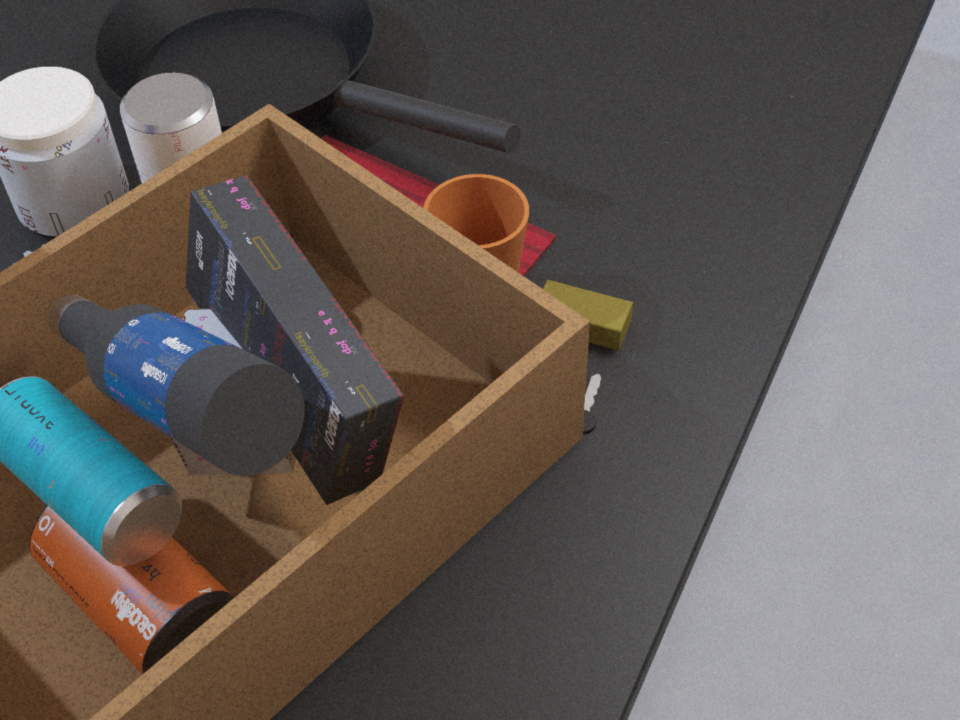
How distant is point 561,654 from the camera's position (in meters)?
0.776

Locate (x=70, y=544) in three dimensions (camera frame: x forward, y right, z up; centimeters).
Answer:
(75.5, -23.9, -10.8)

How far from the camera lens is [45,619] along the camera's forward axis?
793 millimetres

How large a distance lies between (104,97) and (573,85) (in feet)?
1.329

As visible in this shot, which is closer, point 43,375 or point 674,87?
point 43,375

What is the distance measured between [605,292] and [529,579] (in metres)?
0.248

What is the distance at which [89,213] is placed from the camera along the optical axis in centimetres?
99.4

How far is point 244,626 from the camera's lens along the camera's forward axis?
66.9cm

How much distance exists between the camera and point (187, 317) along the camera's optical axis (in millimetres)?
814

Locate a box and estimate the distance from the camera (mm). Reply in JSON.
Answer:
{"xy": [293, 334], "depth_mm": 723}

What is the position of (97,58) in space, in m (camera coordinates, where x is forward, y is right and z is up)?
(1.082, -0.320, 0.252)

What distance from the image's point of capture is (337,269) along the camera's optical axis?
3.189 feet

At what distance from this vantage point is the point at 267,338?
751mm

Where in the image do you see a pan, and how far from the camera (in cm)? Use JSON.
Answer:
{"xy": [271, 62], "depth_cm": 113.5}

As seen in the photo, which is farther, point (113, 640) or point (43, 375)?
point (43, 375)

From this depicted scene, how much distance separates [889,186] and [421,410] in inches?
49.08

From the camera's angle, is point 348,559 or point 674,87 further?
point 674,87

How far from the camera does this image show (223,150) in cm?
89.2

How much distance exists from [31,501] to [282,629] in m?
0.243
